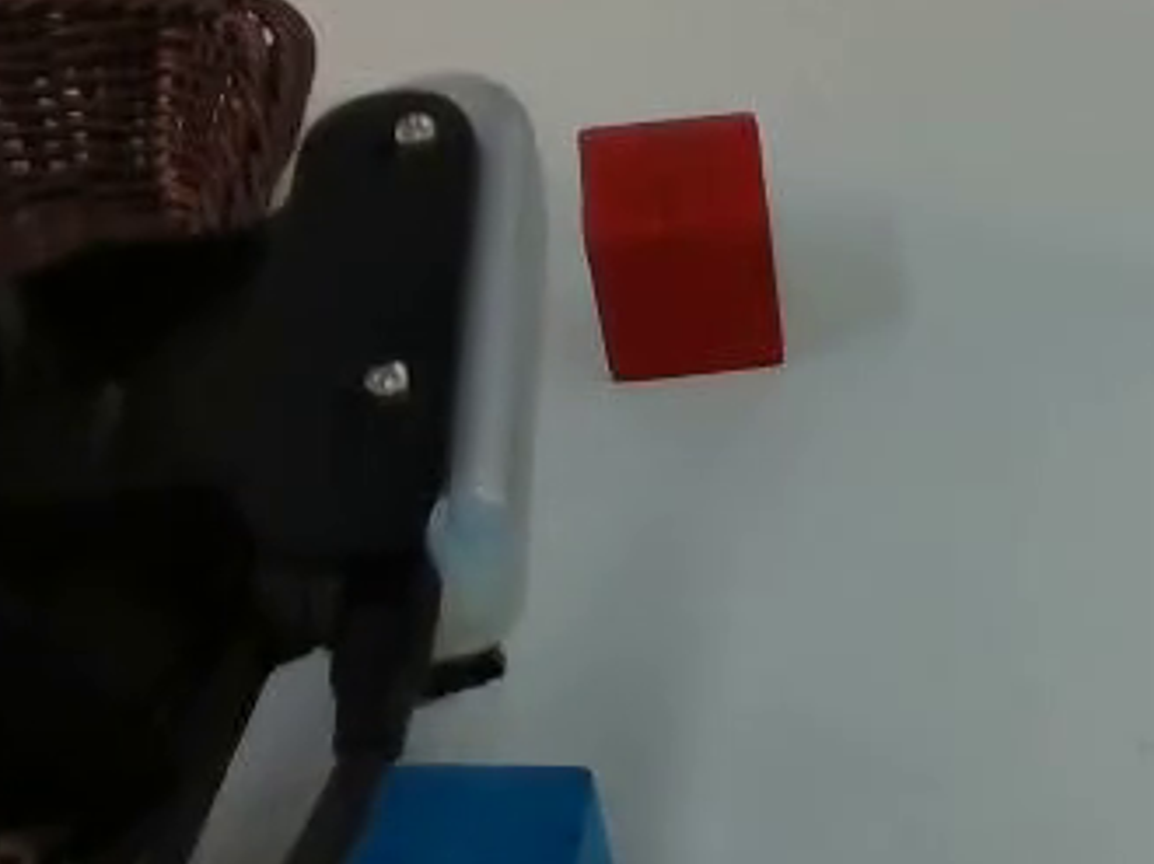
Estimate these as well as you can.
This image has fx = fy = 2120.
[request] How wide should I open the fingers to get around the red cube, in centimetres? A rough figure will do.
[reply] around 5 centimeters
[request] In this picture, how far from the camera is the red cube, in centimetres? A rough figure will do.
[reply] around 55 centimeters
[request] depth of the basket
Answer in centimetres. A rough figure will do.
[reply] around 60 centimeters
